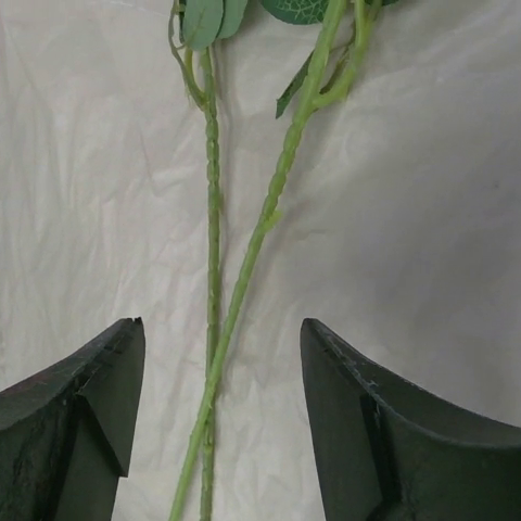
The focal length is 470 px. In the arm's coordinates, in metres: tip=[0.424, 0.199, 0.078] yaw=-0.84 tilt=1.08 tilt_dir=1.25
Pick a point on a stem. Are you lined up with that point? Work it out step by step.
Stem: at (185, 474)
Going straight down, the gripper lands at: (310, 315)
Gap right in the picture ≈ -0.074 m
Gap up in the picture ≈ -0.087 m
Picture right, in the arm's axes = (cos(yaw), sin(yaw)) = (cos(-0.84), sin(-0.84)) = (0.667, -0.745)
Picture up, in the arm's axes = (-sin(yaw), cos(yaw)) = (0.745, 0.667)
Move = gap right · picture right + gap up · picture up = -0.074 · (0.667, -0.745) + (-0.087) · (0.745, 0.667) = (-0.114, -0.003) m
Target = tip + move = (0.424, 0.199) + (-0.114, -0.003) = (0.310, 0.196) m
Length of the move = √((-0.114)² + (-0.003)²) = 0.114 m
Lined up (within 0.02 m)? 0.114 ≥ 0.02, so no
